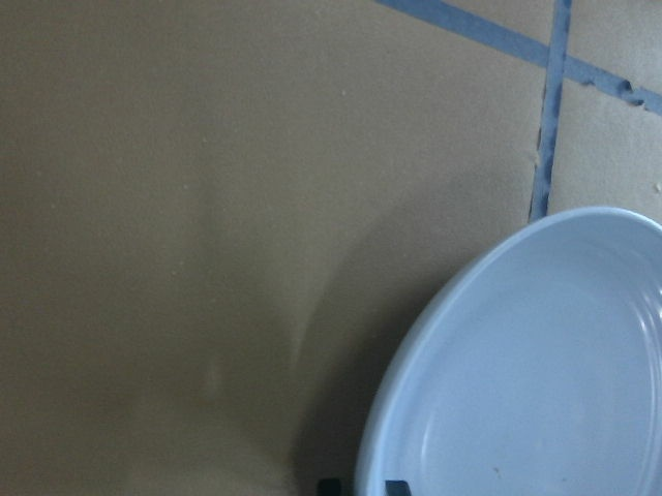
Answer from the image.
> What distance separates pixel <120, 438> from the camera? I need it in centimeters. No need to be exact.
approximately 14 cm
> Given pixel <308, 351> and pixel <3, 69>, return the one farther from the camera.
pixel <308, 351>
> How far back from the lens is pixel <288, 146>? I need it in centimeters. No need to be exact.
approximately 16 cm
